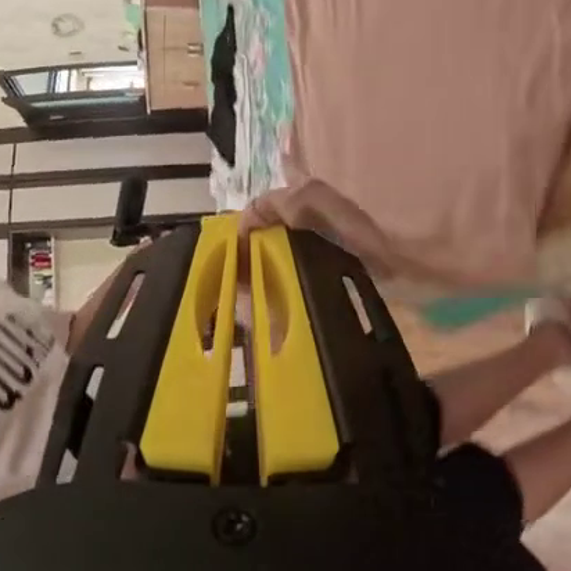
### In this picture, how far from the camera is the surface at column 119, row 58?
around 280.4 centimeters

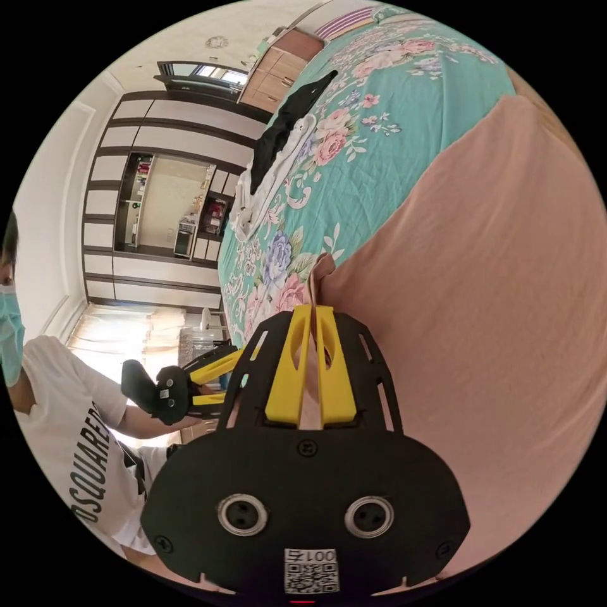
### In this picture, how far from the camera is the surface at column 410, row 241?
around 14.6 centimeters

